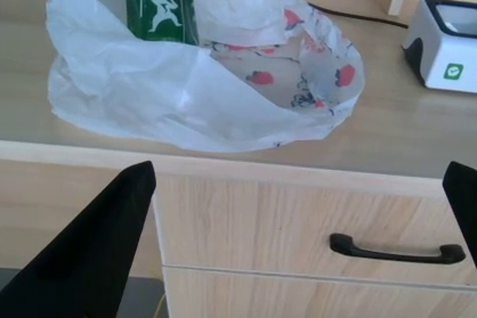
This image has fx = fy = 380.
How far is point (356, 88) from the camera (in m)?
0.33
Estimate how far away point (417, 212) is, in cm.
32.0
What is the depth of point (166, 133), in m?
0.26
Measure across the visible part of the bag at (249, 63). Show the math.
Actual span ~ 27.5 cm
Endpoints: (54, 63), (362, 63)
Span in pixels = 362 - 54 = 308 px
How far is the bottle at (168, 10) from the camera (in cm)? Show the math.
Actual span ~ 5.8 cm
Endpoints: (127, 10), (193, 10)
Span in pixels = 193 - 127 = 66 px
Depth = focal length * actual span / span in pixels = 380 * 5.8 / 66 = 33.4 cm
